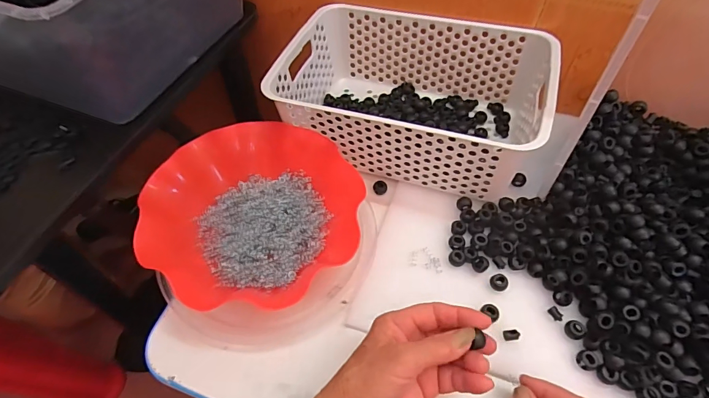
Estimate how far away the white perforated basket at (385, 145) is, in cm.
51.0
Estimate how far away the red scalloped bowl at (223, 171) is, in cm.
43.7
